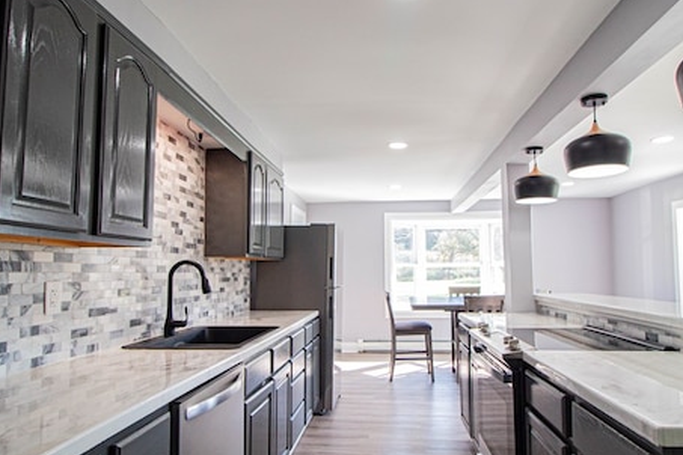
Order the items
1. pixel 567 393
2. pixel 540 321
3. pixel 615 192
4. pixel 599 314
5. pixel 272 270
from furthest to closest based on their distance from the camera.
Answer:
pixel 615 192 → pixel 272 270 → pixel 540 321 → pixel 599 314 → pixel 567 393

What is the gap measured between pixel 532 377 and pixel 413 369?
13.4 feet

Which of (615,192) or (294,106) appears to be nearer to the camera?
(294,106)

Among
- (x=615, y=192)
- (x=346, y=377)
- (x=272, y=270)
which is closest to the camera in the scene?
(x=272, y=270)

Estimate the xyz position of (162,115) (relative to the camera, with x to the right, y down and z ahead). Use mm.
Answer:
(-909, -565, 2339)

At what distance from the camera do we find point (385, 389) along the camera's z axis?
459 cm

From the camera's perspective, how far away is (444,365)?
228 inches

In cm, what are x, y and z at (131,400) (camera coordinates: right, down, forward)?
(-56, 47, 119)

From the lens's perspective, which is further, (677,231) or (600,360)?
(677,231)

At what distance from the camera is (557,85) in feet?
8.50

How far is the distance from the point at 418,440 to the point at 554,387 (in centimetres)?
207

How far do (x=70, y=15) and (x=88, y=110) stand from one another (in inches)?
11.0

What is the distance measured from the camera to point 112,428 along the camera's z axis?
103 centimetres

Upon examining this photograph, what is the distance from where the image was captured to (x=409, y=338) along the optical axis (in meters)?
6.88

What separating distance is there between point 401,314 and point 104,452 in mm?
6128

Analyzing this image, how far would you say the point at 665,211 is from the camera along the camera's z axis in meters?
5.58

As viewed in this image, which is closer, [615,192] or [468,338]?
[468,338]

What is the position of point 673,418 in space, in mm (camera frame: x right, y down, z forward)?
(713, 410, 895)

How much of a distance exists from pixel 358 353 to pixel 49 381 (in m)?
5.62

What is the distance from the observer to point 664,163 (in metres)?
4.77

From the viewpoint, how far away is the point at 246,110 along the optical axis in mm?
3289

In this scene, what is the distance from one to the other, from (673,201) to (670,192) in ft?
0.45

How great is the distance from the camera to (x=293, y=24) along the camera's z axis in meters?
2.14
